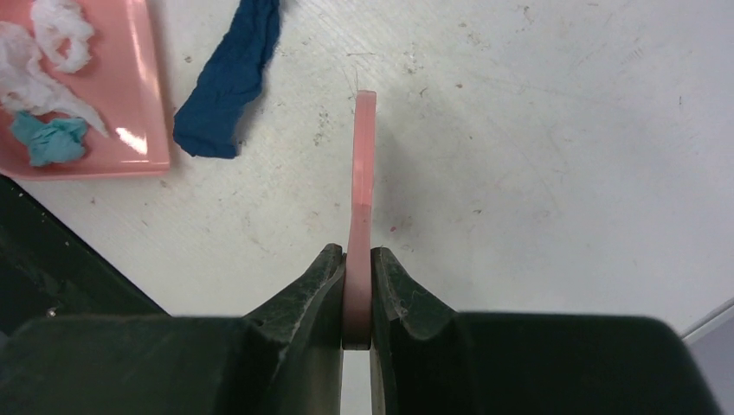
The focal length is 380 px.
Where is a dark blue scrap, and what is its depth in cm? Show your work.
Position in the image: (207, 117)
Opposite edges: (205, 65), (261, 88)
Apparent size = sqrt((261 - 205)**2 + (88 - 65)**2) = 61 px
Actual size ~ 4.8 cm
Distance = focal length * actual size / apparent size = 380 * 4.8 / 61 = 29.9 cm
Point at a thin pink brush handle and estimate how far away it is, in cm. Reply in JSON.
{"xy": [357, 278], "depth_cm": 12.1}
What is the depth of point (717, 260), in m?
0.328
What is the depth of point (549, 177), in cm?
31.6
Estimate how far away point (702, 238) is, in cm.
32.4
